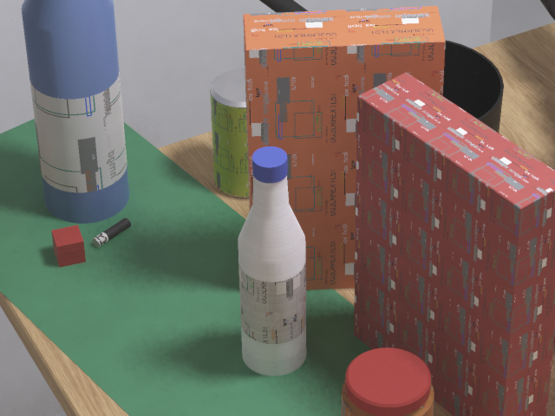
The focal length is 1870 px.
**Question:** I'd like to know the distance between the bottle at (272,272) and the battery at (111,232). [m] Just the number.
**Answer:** 0.28

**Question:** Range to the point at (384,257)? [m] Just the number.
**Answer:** 1.66

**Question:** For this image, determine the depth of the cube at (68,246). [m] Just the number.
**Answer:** 1.83

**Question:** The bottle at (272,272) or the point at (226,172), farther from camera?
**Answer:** point at (226,172)

